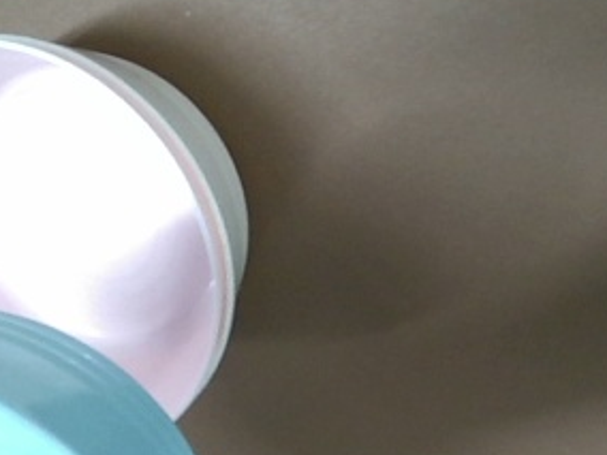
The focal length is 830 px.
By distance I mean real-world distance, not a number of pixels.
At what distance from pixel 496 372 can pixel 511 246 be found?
0.131ft

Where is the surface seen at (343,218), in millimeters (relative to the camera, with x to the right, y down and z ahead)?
(11, -2, 245)

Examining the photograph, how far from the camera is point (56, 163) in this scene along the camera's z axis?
0.845ft

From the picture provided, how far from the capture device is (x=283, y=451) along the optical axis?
0.28m

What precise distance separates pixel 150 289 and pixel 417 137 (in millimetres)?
97

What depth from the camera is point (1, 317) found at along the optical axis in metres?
0.15

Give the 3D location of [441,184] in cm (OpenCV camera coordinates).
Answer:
(3.8, -1.1, 23.3)

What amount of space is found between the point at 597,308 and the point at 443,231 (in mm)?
47

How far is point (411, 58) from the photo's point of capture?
0.23 metres

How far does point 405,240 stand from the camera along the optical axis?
24.1 centimetres

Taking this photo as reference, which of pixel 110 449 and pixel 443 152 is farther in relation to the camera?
pixel 443 152

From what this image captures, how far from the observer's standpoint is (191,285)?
257mm

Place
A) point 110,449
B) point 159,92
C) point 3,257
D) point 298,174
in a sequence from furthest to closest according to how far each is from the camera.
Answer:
point 3,257
point 298,174
point 159,92
point 110,449

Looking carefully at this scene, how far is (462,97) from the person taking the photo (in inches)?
8.84

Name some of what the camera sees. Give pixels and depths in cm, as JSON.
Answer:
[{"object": "white bowl", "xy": [223, 206], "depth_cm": 21.8}]

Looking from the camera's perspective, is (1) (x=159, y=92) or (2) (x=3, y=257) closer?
(1) (x=159, y=92)

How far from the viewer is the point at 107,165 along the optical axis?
0.833 ft
